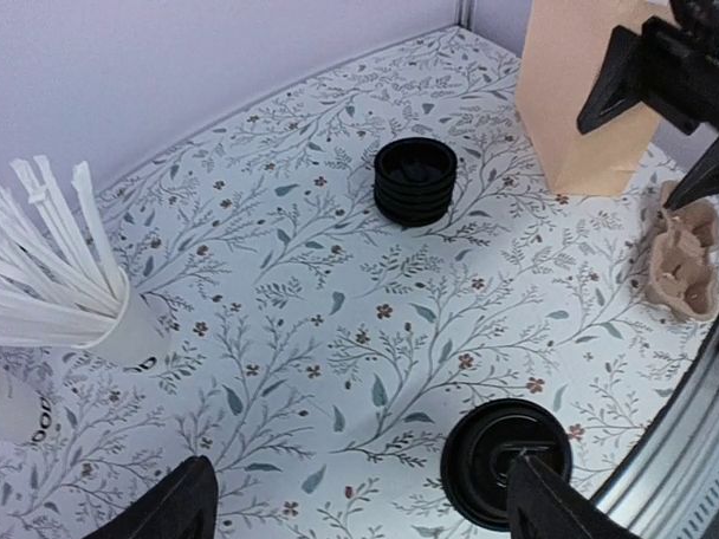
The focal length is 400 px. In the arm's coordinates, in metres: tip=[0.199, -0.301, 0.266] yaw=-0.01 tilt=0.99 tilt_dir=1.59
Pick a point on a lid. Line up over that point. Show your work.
Lid: at (501, 430)
Spot straight below the gripper: (375, 492)
Error right in the image ≈ 0.082 m
Error up in the image ≈ 0.033 m
Image right, in the arm's axes = (cos(yaw), sin(yaw)) = (cos(-0.01), sin(-0.01)) = (1.000, -0.010)
Image up, in the arm's axes = (-sin(yaw), cos(yaw)) = (0.010, 1.000)
Move = error right * image right + error up * image up = 0.082 * (1.000, -0.010) + 0.033 * (0.010, 1.000) = (0.082, 0.032) m
New position = tip + move = (0.199, -0.301) + (0.082, 0.032) = (0.281, -0.269) m
Length of the move = sqrt(0.082^2 + 0.032^2) = 0.088 m
Lined up to begin with (within 0.02 m)? 0.088 >= 0.02, so no
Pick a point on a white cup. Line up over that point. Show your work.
White cup: at (136, 343)
Spot straight below the gripper: (375, 492)
Error right in the image ≈ -0.220 m
Error up in the image ≈ 0.117 m
Image right, in the arm's axes = (cos(yaw), sin(yaw)) = (cos(-0.01), sin(-0.01)) = (1.000, -0.010)
Image up, in the arm's axes = (-sin(yaw), cos(yaw)) = (0.010, 1.000)
Move = error right * image right + error up * image up = -0.220 * (1.000, -0.010) + 0.117 * (0.010, 1.000) = (-0.219, 0.119) m
New position = tip + move = (0.199, -0.301) + (-0.219, 0.119) = (-0.020, -0.182) m
Length of the move = sqrt((-0.219)^2 + 0.119^2) = 0.249 m
Lined up to begin with (within 0.02 m)? 0.249 >= 0.02, so no
